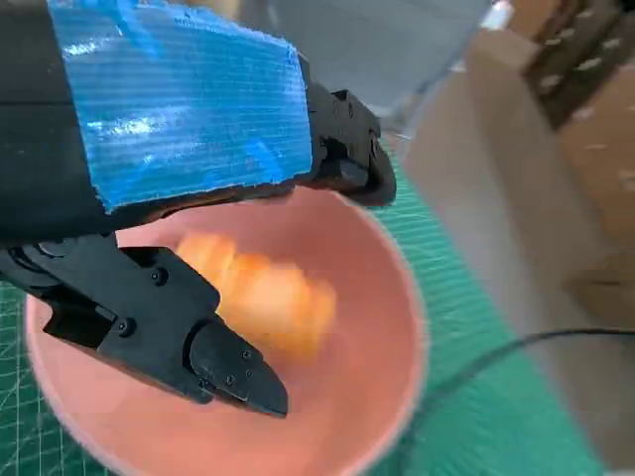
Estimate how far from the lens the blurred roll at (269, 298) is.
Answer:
201 mm.
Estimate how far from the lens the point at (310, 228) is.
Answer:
262 mm.
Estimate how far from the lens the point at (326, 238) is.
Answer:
258 mm.
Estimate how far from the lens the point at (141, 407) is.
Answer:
175 mm.
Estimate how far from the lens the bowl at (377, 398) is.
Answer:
194 mm.
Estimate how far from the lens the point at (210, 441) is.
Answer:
175 mm.
